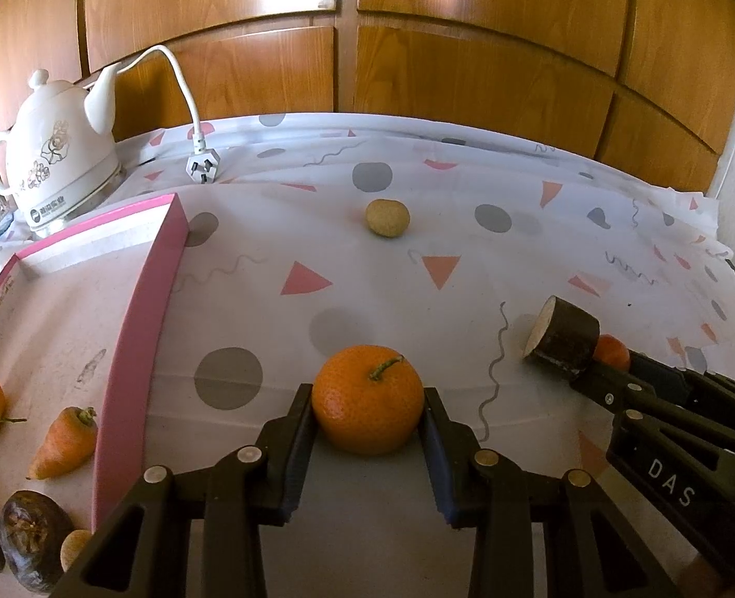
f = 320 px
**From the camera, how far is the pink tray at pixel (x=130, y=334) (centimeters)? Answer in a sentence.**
The pink tray at pixel (x=130, y=334) is at a depth of 10.1 cm.

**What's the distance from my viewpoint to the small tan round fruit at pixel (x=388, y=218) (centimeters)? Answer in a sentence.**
The small tan round fruit at pixel (x=388, y=218) sits 19.2 cm from the camera.

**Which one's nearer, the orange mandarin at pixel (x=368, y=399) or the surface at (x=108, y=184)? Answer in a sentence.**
Comparing the orange mandarin at pixel (x=368, y=399) with the surface at (x=108, y=184), the nearer to the camera is the orange mandarin at pixel (x=368, y=399).

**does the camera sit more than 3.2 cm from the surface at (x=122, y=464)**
Yes.

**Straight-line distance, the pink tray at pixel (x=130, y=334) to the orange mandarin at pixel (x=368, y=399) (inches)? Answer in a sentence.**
The orange mandarin at pixel (x=368, y=399) lies at a distance from the pink tray at pixel (x=130, y=334) of about 3.8 in.

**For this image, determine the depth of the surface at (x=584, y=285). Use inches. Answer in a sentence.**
The surface at (x=584, y=285) appears at a camera distance of 7.4 in.

